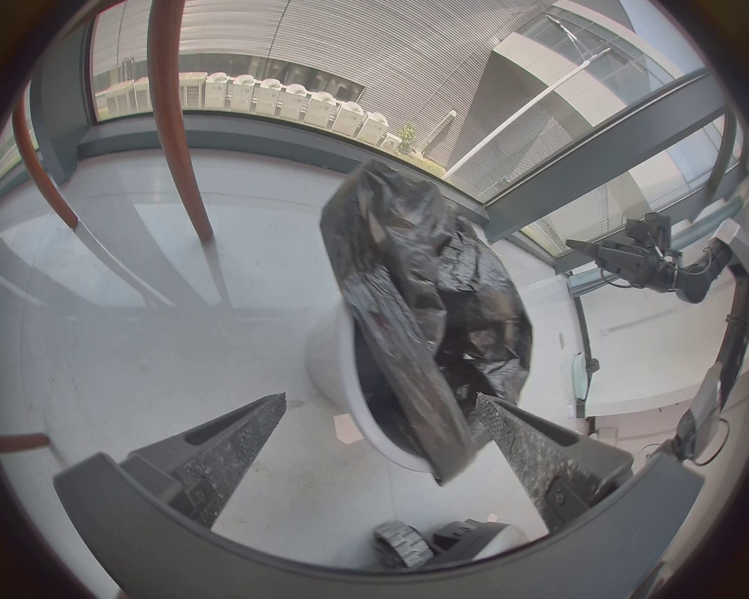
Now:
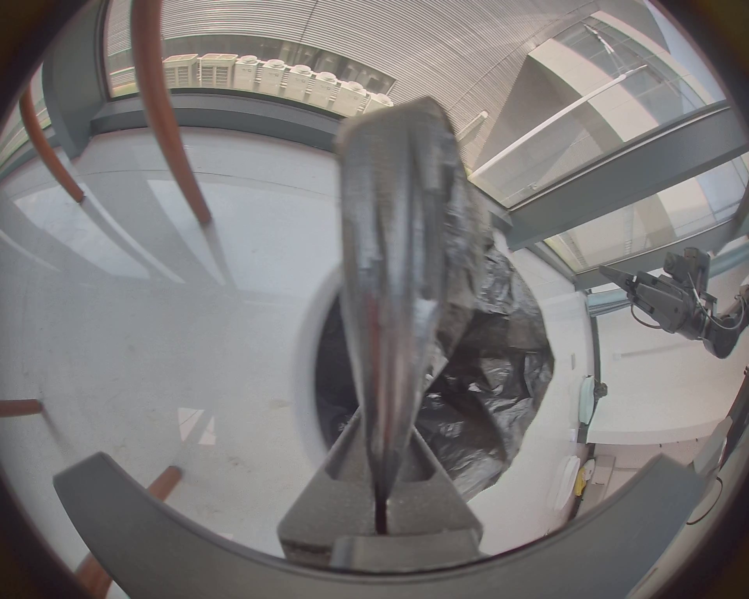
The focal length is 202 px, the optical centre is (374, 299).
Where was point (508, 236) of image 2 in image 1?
[486, 230]
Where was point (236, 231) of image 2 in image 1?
[235, 245]
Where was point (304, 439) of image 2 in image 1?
[321, 436]
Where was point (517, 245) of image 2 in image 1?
[495, 237]
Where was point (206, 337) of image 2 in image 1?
[217, 347]
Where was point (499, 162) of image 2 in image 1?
[472, 161]
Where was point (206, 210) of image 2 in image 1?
[205, 227]
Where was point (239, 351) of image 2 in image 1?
[251, 358]
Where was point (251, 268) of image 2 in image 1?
[254, 279]
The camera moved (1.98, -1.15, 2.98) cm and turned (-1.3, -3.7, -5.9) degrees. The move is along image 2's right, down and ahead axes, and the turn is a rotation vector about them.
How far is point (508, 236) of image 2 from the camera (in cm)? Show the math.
In image 1: (486, 230)
Lens distortion: too large to triangulate
Estimated depth ≈ 73.5 cm
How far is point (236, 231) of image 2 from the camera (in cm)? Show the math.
In image 1: (235, 245)
Lens distortion: too large to triangulate
Estimated depth ≈ 29.2 cm
